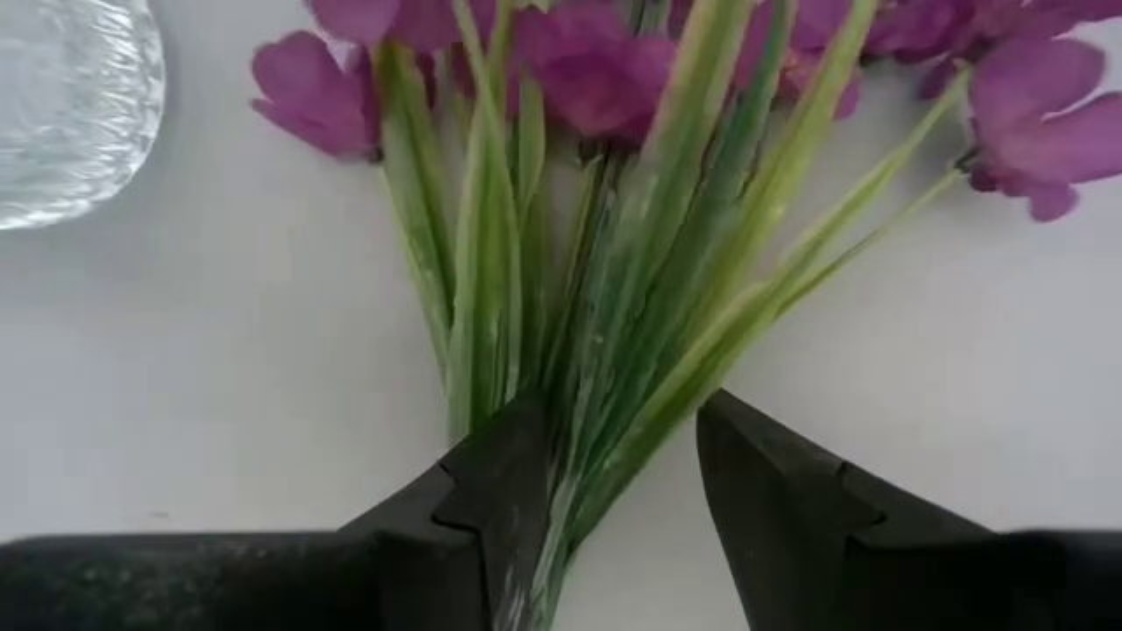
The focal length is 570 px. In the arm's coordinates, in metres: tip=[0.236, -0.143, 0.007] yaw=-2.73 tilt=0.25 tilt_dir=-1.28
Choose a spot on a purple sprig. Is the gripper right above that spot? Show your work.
Purple sprig: at (596, 263)
Going straight down, the gripper lands at: (621, 408)
Gap right in the picture ~ -0.006 m
Gap up in the picture ~ 0.029 m
Picture right, in the arm's axes = (cos(yaw), sin(yaw)) = (cos(-2.73), sin(-2.73)) = (-0.916, -0.400)
Picture up, in the arm's axes = (-sin(yaw), cos(yaw)) = (0.400, -0.916)
Move = gap right * picture right + gap up * picture up = -0.006 * (-0.916, -0.400) + 0.029 * (0.400, -0.916) = (0.017, -0.024) m
Goal = tip + move = (0.236, -0.143) + (0.017, -0.024) = (0.253, -0.167) m
Length of the move = sqrt(0.017**2 + (-0.024)**2) = 0.029 m
Lined up (within 0.02 m)? 0.029 >= 0.02, so no
